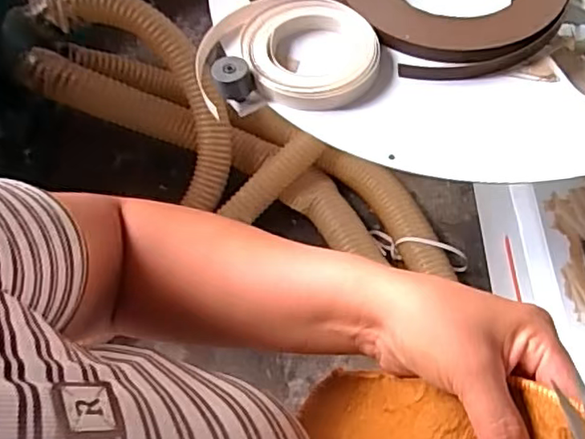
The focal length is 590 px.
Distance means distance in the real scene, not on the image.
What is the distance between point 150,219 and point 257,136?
1409mm

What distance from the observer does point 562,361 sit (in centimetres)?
28.0

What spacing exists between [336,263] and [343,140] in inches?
13.56

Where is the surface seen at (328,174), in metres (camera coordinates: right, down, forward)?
(0.116, -0.134, 1.777)

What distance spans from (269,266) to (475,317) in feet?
0.437

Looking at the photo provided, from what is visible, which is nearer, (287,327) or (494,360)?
(494,360)

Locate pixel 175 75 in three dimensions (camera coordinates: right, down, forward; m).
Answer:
(-0.336, -0.442, 1.939)

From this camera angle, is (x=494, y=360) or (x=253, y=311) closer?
(x=494, y=360)

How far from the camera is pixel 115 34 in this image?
1.933 meters

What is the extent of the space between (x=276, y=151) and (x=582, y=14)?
113.5cm

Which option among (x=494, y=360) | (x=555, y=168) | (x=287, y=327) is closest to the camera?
(x=494, y=360)

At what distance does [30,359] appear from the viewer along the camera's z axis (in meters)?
0.266

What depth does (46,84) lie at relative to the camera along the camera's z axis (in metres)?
1.652

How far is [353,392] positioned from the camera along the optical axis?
380mm

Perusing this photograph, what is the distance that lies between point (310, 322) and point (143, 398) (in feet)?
0.347

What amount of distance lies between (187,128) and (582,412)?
1600 millimetres

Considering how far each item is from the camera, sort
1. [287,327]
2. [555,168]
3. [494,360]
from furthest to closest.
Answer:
1. [555,168]
2. [287,327]
3. [494,360]

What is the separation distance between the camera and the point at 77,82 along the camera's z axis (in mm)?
1668

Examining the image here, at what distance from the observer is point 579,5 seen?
0.743 meters

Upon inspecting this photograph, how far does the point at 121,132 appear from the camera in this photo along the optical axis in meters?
1.734

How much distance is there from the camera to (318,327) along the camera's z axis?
354 millimetres

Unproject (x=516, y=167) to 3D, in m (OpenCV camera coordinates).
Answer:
(0.248, -0.058, 0.617)
